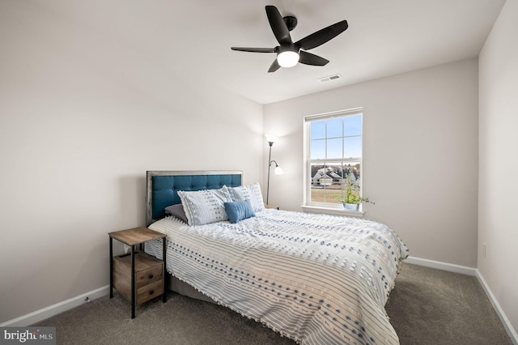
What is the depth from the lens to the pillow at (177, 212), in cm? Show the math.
Opposite edges: (164, 208), (187, 218)
True size parallel to the image plane ≈ 28.4 cm
Size in the image = √((187 - 164)² + (218 - 208)²) = 25 px
Focal length ≈ 230 px
Distance from the camera = focal length · true size / size in the image = 230 · 28.4 / 25 = 261.3 cm
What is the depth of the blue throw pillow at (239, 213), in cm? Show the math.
Opposite edges: (226, 214), (252, 206)
True size parallel to the image plane ≈ 32.1 cm
Size in the image = √((252 - 226)² + (214 - 206)²) = 27 px
Distance from the camera = focal length · true size / size in the image = 230 · 32.1 / 27 = 273.4 cm
